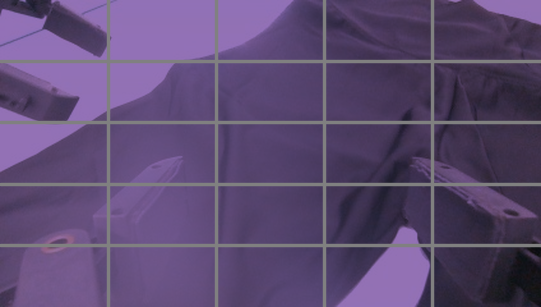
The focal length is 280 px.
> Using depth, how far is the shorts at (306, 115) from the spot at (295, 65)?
61 mm
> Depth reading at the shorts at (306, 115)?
204 mm
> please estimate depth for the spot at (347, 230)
150 mm
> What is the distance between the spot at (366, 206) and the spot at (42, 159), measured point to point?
208 mm
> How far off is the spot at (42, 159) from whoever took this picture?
182 mm
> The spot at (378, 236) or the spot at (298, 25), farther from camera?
the spot at (298, 25)
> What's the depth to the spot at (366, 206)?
159 mm
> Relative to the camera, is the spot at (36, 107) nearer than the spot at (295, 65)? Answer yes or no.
yes
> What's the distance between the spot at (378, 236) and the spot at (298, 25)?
220 mm
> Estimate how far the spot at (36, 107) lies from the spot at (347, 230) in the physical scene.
176 mm
